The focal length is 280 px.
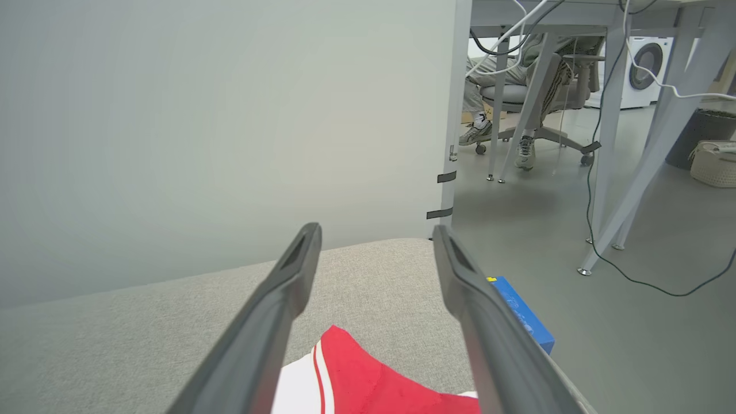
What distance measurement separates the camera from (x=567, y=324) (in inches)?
29.25

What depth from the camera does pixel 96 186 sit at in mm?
510

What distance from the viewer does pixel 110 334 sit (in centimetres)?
31.2

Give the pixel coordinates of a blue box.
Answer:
(524, 315)

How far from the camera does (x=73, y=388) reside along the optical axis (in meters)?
0.250

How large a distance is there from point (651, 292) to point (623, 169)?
0.891 m

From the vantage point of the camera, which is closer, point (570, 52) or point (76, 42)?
point (76, 42)

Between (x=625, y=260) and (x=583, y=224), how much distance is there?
215 mm

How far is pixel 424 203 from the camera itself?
658mm

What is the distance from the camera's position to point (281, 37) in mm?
456

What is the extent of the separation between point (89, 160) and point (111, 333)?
13.83 inches

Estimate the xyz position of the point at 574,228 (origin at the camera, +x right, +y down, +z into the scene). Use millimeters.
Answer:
(826, 90, 1103)

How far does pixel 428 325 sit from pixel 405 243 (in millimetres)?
178

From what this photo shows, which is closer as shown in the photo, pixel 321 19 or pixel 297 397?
pixel 297 397

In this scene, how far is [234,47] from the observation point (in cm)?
45.1

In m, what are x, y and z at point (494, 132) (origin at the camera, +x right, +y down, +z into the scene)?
(0.659, -0.378, 1.444)

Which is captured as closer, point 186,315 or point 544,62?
point 186,315

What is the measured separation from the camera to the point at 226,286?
15.24 inches
